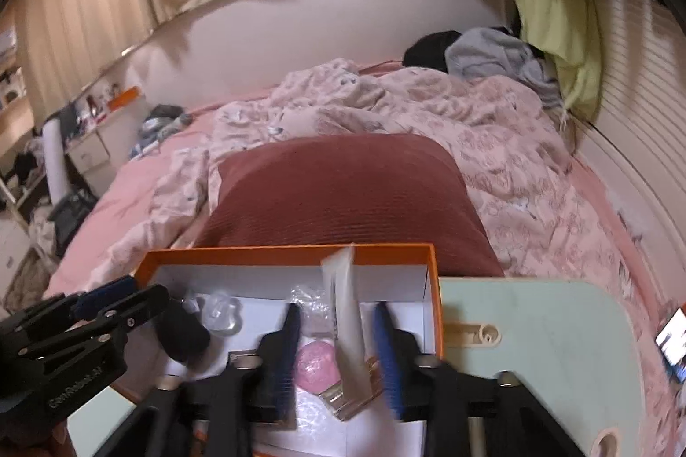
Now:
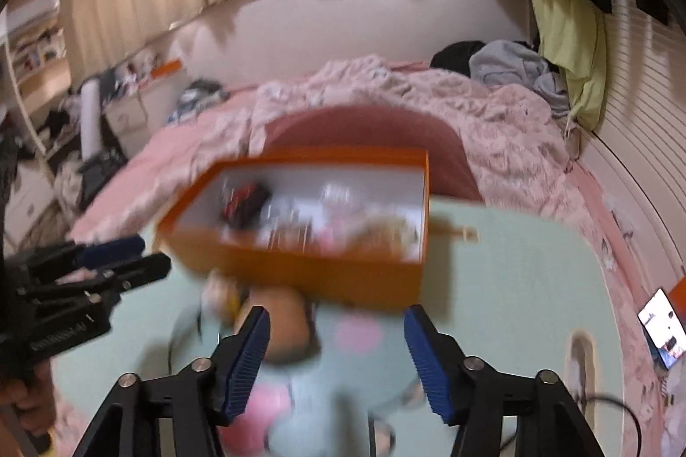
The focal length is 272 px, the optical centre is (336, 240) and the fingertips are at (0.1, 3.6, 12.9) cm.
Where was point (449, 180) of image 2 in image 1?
[456, 248]
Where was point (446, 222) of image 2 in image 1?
[456, 313]
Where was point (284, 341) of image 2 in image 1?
out of view
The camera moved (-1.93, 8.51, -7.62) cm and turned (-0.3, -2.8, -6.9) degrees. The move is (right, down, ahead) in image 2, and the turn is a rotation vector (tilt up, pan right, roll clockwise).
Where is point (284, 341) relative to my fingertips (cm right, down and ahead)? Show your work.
Same point in image 1: out of view, so can't triangulate
Depth by eye ≈ 16.7 cm
Right of the camera ≈ -3.4 cm
Down from the camera ≈ 6.6 cm
From the fingertips = (right, down, depth) - fingertips = (-3.4, 6.6, 16.7) - (0.1, 3.6, 12.9) = (-3.5, 3.0, 3.8) cm
Between the fingers? no
